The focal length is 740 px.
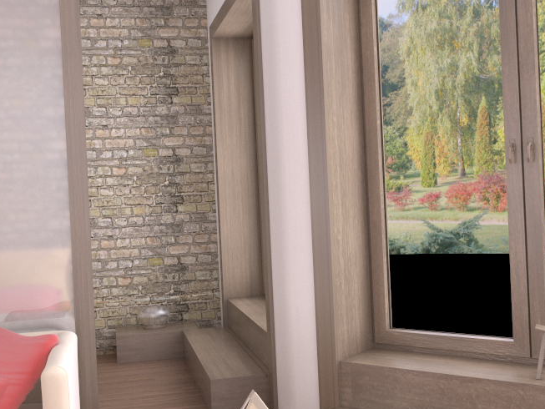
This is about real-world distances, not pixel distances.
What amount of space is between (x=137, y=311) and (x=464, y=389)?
387 centimetres

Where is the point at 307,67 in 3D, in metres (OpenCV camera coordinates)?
(0.19, -0.73, 3.95)

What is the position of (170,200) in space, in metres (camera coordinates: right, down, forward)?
(-0.94, -0.03, 6.80)

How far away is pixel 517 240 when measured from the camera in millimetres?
3686

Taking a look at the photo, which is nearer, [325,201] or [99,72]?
[325,201]

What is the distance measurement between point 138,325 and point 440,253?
3565mm

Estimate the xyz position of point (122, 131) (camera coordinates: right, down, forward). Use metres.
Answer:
(-1.36, -0.66, 6.71)

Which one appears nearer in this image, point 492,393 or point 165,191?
point 492,393

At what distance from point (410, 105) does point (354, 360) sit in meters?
1.40

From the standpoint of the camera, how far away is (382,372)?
3784 millimetres

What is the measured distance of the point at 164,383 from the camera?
5.54 metres

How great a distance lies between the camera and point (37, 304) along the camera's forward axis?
3.85 m

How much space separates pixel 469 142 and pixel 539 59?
527 mm

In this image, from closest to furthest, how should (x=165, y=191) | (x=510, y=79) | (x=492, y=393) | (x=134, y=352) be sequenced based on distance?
(x=492, y=393) < (x=510, y=79) < (x=134, y=352) < (x=165, y=191)

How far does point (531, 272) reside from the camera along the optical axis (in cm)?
365

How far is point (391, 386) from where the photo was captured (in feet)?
12.3

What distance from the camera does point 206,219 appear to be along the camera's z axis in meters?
6.87

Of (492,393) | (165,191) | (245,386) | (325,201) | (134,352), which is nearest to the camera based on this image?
(492,393)

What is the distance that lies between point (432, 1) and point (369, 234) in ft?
4.32

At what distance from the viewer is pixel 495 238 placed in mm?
3773

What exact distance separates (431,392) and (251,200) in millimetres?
3196

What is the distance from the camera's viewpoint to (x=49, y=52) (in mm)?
3852

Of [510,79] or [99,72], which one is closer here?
[510,79]
